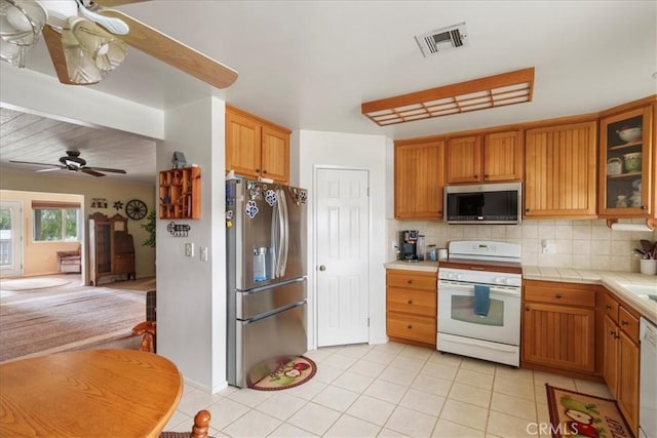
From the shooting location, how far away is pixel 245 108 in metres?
2.74

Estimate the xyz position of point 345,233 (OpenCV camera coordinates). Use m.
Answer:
(0.19, 0.16, 3.51)

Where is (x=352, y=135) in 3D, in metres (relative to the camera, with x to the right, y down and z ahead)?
(0.27, -0.92, 3.51)

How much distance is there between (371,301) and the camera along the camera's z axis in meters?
3.55

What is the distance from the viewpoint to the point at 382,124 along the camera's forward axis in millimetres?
2955

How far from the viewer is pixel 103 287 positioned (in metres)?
6.76

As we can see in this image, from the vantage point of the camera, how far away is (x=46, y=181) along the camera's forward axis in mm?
6473

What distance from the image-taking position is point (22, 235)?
8031 mm

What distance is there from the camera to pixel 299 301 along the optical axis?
3.12 metres

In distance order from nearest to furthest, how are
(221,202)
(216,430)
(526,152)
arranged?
1. (216,430)
2. (221,202)
3. (526,152)

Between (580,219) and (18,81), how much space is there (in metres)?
4.44

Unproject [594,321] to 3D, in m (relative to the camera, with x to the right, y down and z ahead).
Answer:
(2.19, 0.84, 2.62)

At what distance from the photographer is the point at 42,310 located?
5000 millimetres

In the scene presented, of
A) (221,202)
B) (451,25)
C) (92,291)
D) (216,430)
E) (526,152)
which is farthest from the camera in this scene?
(92,291)

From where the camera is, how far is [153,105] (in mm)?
2654

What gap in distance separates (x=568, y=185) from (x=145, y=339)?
4.14 metres

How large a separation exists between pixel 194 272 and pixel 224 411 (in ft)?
3.48

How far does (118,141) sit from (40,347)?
2467 mm

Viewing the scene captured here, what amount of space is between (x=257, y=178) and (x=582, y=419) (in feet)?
10.1

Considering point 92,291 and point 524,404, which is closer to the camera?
point 524,404

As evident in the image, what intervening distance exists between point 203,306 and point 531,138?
3337 millimetres

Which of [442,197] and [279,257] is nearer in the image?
[279,257]

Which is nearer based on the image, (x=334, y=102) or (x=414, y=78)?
(x=414, y=78)
